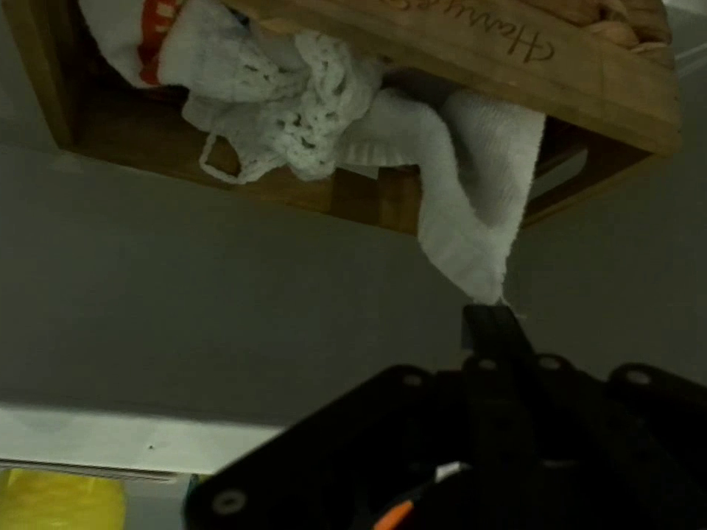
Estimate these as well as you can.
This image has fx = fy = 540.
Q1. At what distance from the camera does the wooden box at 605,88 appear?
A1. The camera is separated from the wooden box at 605,88 by 24.9 cm.

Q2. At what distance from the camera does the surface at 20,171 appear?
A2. The camera is separated from the surface at 20,171 by 62.3 cm.

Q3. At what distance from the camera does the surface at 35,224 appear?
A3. The camera is separated from the surface at 35,224 by 61.4 cm.

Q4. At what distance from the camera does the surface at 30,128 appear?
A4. The camera is separated from the surface at 30,128 by 57.7 cm.

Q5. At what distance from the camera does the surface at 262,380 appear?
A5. The camera is separated from the surface at 262,380 by 60.9 cm.

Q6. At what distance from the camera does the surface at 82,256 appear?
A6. The camera is separated from the surface at 82,256 by 61.3 cm.

